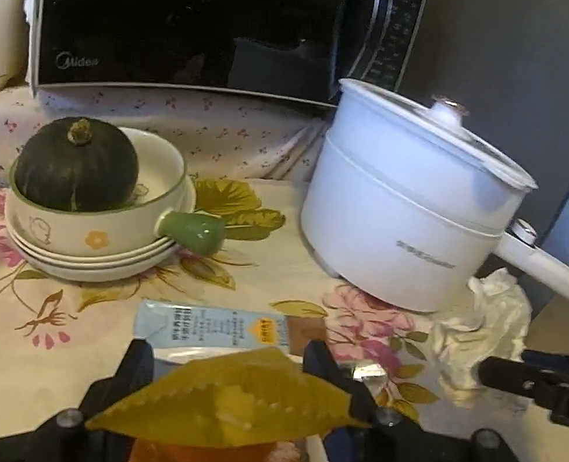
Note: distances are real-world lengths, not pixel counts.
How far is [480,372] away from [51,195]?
304 millimetres

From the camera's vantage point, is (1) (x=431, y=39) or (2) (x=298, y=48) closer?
(2) (x=298, y=48)

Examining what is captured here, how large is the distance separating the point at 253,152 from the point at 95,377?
352 mm

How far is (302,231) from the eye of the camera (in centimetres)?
41.5

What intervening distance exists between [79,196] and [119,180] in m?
0.03

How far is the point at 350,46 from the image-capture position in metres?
0.39

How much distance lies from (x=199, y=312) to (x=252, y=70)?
0.898 ft

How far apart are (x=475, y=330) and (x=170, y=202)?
229mm

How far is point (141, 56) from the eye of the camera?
11.42 inches

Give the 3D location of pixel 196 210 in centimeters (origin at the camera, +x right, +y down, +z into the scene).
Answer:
(-9.5, -2.3, 38.2)

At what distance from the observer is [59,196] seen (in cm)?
21.0

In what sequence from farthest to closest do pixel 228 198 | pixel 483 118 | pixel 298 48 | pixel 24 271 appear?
pixel 483 118 → pixel 228 198 → pixel 298 48 → pixel 24 271

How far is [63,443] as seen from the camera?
0.183 feet

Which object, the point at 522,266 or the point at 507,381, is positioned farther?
the point at 522,266

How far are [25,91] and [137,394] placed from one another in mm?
416

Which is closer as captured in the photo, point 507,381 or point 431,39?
point 507,381

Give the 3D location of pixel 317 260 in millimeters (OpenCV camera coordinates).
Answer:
(35, 30, 375)

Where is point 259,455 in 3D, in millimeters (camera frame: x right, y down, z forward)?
(-9, 107, 148)

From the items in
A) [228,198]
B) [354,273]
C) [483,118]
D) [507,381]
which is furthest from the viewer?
[483,118]

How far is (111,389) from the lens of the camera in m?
0.08

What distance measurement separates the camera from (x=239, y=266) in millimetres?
327

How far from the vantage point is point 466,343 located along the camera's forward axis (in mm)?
199

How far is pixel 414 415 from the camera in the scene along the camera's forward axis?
243 mm
